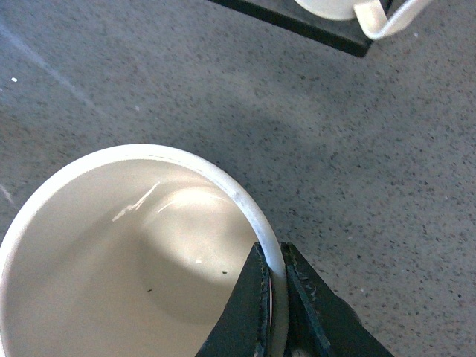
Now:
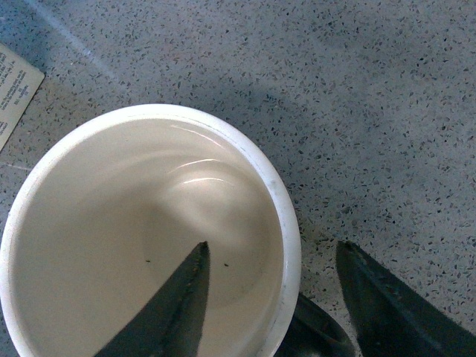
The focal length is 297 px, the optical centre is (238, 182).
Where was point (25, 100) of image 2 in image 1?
out of view
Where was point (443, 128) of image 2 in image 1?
[276, 130]
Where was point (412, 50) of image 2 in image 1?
[256, 74]
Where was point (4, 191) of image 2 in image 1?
out of view
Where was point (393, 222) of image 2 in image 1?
hidden
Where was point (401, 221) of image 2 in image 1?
hidden
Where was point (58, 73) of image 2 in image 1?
out of view
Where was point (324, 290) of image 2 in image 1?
hidden
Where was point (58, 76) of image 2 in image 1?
out of view
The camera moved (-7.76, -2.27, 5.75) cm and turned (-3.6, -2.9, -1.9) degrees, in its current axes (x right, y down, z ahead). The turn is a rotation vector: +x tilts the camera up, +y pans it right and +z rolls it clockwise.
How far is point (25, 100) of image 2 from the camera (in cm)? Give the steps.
In image 1: out of view, so can't triangulate
Depth by eye ≈ 20.2 cm
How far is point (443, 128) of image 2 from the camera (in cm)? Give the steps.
In image 1: (276, 130)
Lens distortion: small
With the camera's turn undone = (276, 130) rotated by (3.6, 2.9, 1.9) degrees = (294, 112)
Shift in x = 294 - 443 = -149 px
Pixels from centre = 294 - 238 = 56 px
Depth = (focal length * move right - pixels from centre * move ahead) / shift = (297 * (-7.76) - 56 * 5.75) / (-149) = (-2304.72 - 322) / (-149) = -2626.72 / (-149) = 17.6 cm
